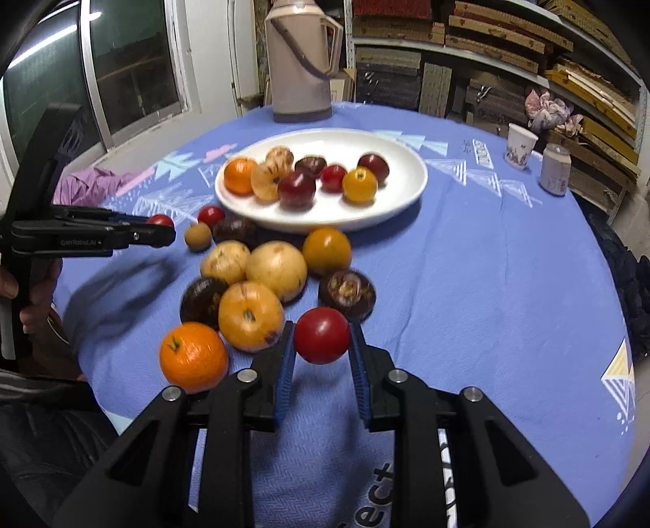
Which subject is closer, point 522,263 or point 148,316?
point 148,316

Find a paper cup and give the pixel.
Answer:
[520,146]

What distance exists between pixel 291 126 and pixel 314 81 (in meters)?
0.130

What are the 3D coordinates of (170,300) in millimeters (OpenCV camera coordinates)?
(-136, 30, 194)

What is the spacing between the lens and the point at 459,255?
21.5cm

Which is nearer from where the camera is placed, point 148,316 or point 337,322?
point 337,322

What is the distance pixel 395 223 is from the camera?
25.1 cm

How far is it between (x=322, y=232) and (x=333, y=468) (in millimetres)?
164

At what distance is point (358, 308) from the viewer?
0.165 meters

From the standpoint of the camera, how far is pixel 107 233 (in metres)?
0.116

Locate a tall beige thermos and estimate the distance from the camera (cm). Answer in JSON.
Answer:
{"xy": [303, 61], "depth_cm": 41.3}

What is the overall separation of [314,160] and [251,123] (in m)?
0.415

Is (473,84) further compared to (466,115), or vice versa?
(466,115)

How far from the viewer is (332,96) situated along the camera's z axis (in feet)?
4.133

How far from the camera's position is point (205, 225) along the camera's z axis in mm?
235

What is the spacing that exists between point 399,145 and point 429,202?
10.4 centimetres

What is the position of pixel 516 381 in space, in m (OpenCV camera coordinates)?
(0.144, 0.084, 0.126)

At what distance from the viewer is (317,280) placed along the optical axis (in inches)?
8.02

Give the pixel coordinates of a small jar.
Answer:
(555, 169)

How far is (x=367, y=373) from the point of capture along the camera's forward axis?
3.16 inches

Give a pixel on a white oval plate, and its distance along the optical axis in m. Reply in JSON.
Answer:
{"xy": [402, 203], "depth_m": 0.212}
